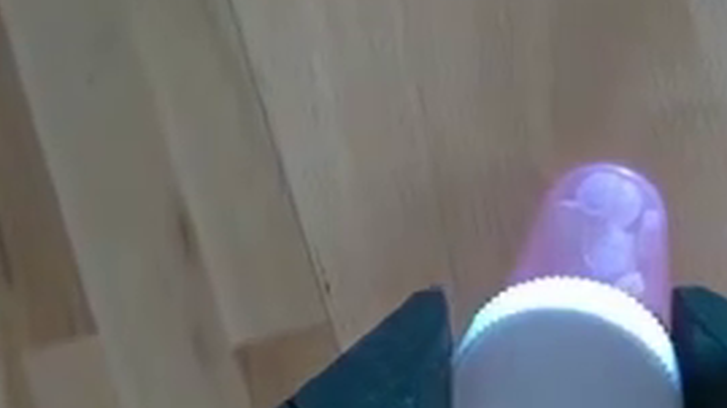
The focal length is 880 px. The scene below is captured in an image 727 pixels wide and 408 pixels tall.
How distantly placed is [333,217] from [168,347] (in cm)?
7.5

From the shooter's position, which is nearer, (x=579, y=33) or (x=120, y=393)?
(x=579, y=33)

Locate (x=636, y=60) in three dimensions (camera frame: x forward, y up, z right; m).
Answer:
(0.295, 0.050, 0.096)

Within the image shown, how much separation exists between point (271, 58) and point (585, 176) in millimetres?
117

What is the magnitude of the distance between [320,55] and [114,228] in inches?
3.74

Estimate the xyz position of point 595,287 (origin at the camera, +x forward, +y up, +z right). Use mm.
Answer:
(98, -10, 27)

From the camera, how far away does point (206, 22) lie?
0.316 metres

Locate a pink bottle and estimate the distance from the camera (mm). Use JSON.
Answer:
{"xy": [560, 374], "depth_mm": 95}

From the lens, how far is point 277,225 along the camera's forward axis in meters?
0.317

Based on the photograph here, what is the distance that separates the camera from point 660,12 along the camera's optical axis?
29.3 cm

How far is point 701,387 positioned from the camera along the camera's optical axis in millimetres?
90

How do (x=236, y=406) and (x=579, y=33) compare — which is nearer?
(x=579, y=33)

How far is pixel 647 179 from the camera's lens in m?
0.297

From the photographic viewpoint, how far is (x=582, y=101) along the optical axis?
299mm

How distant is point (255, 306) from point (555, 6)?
150 mm

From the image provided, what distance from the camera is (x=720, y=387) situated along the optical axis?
85 mm

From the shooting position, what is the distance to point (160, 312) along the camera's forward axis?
32.4 centimetres

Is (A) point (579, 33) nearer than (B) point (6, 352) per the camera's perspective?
Yes
